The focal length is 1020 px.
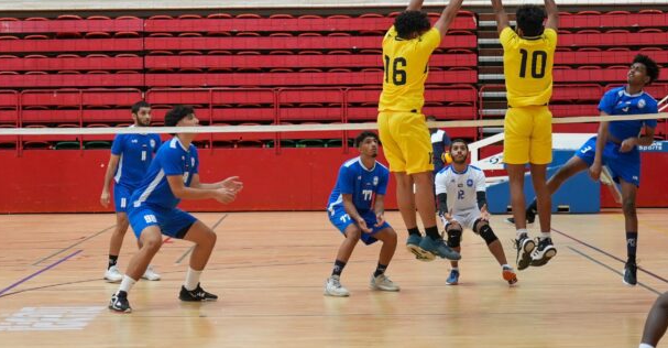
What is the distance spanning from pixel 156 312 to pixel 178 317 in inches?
14.0

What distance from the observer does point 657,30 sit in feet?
65.2

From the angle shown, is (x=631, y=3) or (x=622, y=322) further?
(x=631, y=3)

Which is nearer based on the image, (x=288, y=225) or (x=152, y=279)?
(x=152, y=279)

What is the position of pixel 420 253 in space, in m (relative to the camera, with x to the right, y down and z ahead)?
(0.66, 0.61, 7.86)

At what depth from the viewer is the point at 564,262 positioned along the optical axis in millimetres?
11011

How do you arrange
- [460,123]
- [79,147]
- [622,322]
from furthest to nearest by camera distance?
[79,147] → [460,123] → [622,322]

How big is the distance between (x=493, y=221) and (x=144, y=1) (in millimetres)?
7940

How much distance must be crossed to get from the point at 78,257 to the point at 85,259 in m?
0.28

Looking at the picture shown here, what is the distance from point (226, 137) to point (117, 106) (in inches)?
85.7

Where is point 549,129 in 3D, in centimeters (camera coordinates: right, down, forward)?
(167, -35, 796)

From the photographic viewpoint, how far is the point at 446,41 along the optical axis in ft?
65.3

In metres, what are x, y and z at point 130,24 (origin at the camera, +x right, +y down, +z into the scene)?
(-3.95, -2.89, 19.68)

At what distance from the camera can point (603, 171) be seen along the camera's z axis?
9.44 metres

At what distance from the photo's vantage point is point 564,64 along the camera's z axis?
19.8 meters

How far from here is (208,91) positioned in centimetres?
1960

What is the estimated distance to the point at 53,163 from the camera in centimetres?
1903

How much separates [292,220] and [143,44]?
5.13 m

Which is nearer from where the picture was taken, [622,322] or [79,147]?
[622,322]

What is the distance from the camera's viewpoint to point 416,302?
841 cm

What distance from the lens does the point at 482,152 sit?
65.2ft

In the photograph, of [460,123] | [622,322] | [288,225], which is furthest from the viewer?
[288,225]

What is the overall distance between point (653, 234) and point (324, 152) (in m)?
6.75
